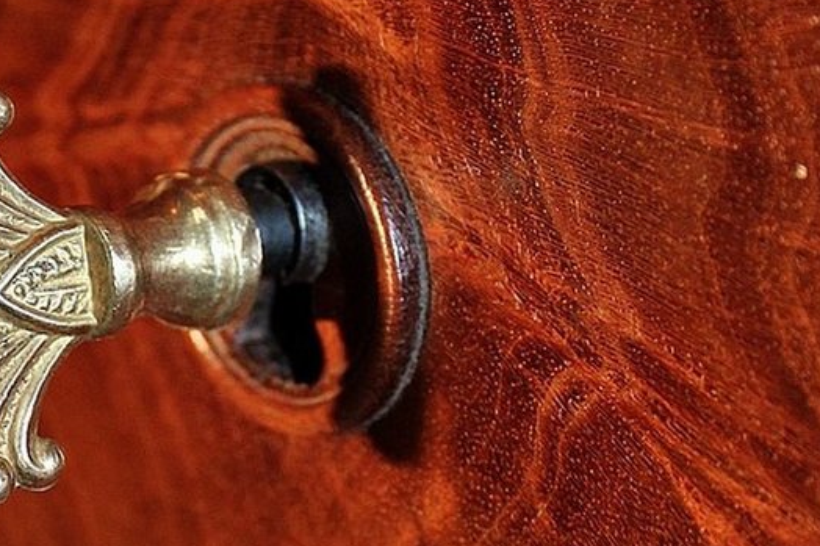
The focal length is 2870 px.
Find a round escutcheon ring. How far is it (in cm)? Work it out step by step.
Pixel: (356, 273)
Edges: (299, 88), (352, 429)
Size in pixels = √((352 - 299)² + (429 - 88)²) = 345 px
Actual size ≈ 2.7 cm
Depth = focal length · actual size / size in pixels = 2870 · 2.7 / 345 = 22.5 cm
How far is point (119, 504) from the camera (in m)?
0.256
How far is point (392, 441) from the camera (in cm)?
22.3
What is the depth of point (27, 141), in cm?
25.4
